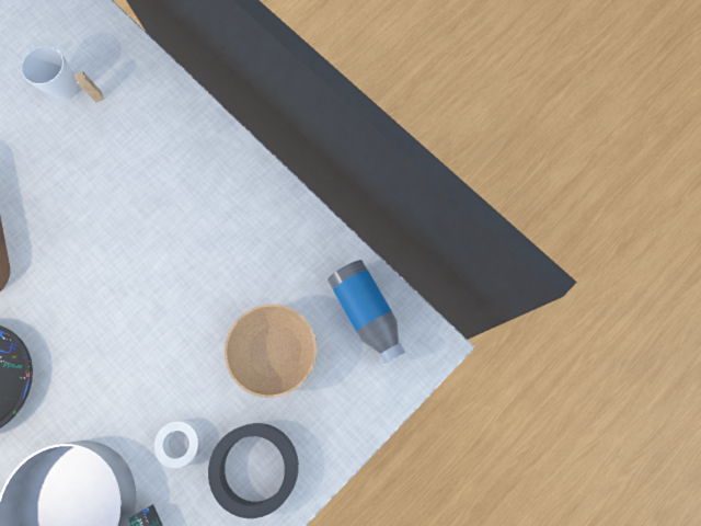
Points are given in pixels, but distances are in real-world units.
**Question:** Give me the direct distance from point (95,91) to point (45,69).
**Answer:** Roughly 3.2 inches

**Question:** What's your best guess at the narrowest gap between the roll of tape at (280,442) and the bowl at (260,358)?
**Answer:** Roughly 1.3 inches

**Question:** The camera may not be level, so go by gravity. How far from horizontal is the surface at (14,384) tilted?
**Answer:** Roughly 0°

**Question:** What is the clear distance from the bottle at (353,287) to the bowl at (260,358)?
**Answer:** Roughly 1.8 inches

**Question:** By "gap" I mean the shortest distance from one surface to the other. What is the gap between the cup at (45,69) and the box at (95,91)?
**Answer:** Roughly 0.5 inches

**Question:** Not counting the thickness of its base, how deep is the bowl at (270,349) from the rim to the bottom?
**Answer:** Roughly 1.4 inches

